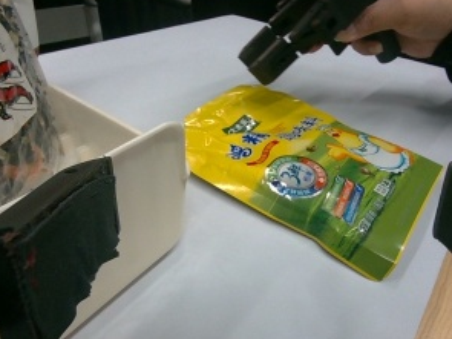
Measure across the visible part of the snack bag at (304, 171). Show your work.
Real size ≈ 19.3 cm
Opposite edges: (190, 114), (413, 226)
Size in the image = √((413 − 190)² + (226 − 114)²) = 250 px
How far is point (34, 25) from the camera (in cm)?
23.5
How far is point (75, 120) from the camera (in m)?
0.237
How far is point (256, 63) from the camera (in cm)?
29.9
